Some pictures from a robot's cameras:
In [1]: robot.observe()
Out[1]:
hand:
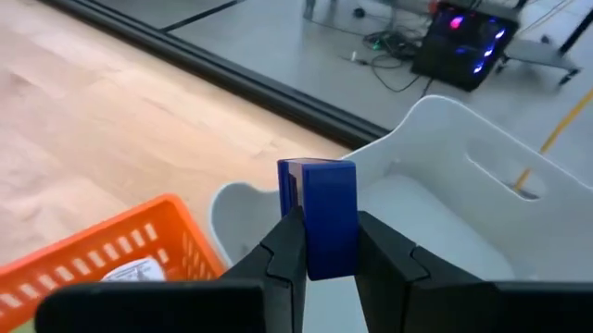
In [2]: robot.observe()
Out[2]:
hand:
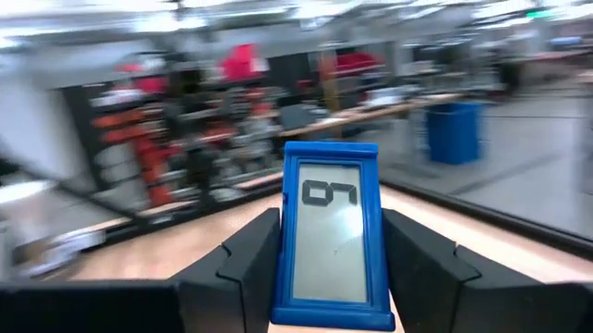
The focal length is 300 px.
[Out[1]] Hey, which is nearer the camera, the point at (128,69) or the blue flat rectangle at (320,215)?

the blue flat rectangle at (320,215)

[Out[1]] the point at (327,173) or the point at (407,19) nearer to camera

the point at (327,173)

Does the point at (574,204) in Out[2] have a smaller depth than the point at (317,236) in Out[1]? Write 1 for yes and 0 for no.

0

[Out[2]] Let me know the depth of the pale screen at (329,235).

about 3.9 inches

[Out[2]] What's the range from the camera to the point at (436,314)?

about 2.6 inches

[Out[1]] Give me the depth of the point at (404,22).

about 103.0 inches

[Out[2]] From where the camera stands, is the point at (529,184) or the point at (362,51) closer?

the point at (529,184)

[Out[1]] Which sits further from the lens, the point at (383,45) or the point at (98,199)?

the point at (383,45)

